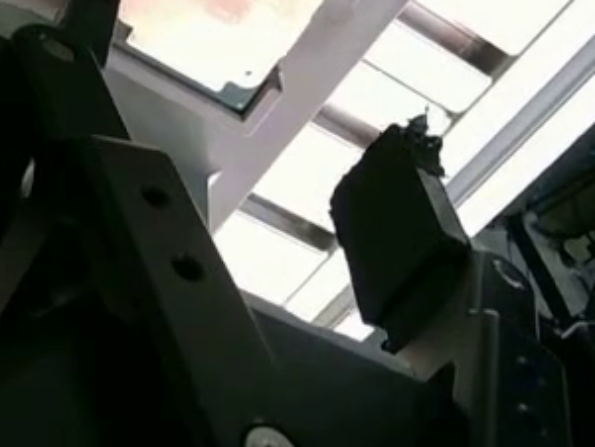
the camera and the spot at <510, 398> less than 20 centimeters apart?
Yes
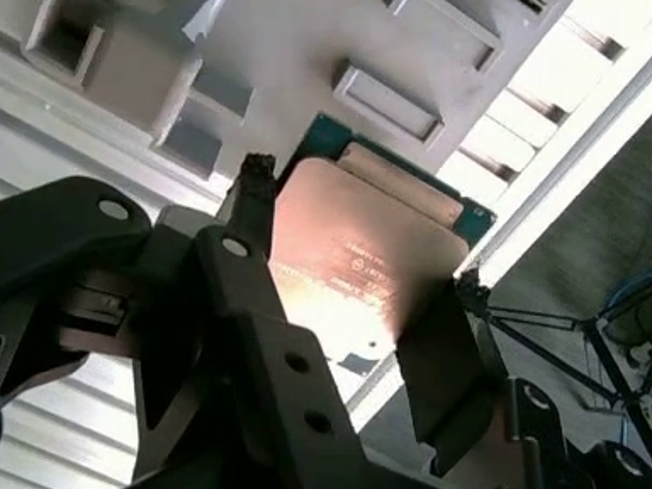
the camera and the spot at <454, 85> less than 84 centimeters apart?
Yes
